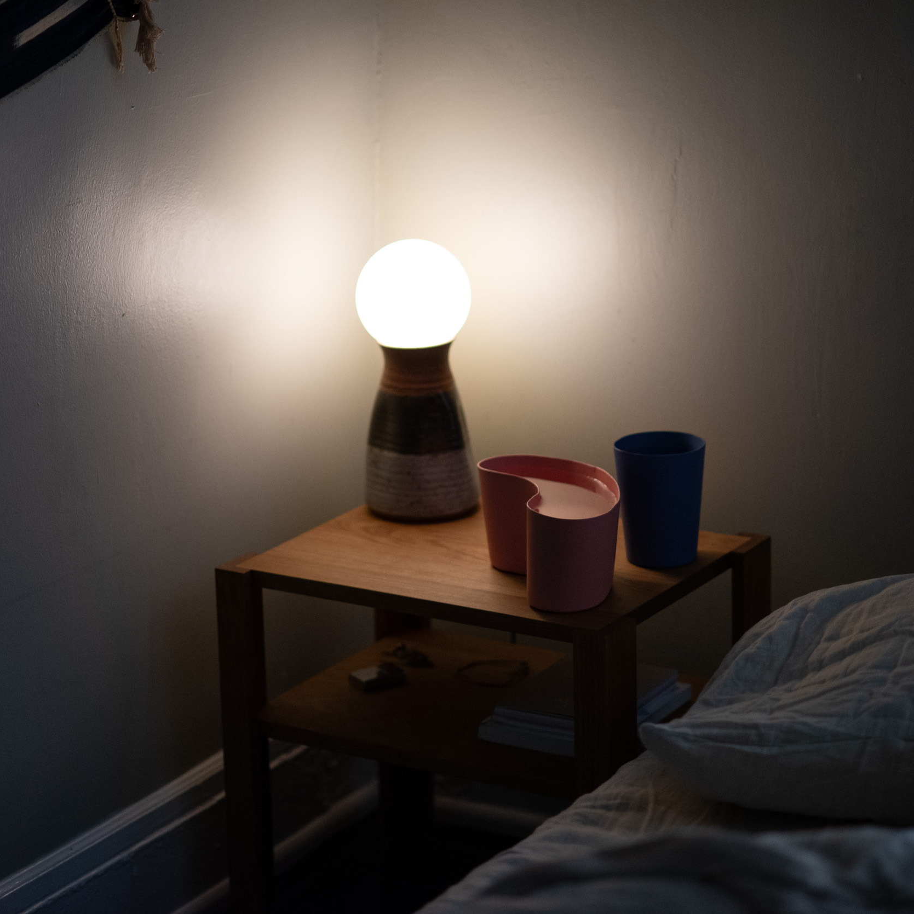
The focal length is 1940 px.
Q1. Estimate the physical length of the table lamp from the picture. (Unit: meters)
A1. approx. 0.25 m

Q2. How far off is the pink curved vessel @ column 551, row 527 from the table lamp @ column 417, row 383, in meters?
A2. approx. 0.27 m

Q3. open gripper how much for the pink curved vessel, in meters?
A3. approx. 0.12 m

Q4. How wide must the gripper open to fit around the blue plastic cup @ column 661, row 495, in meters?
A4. approx. 0.07 m

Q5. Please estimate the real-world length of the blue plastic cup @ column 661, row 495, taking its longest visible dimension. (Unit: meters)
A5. approx. 0.11 m

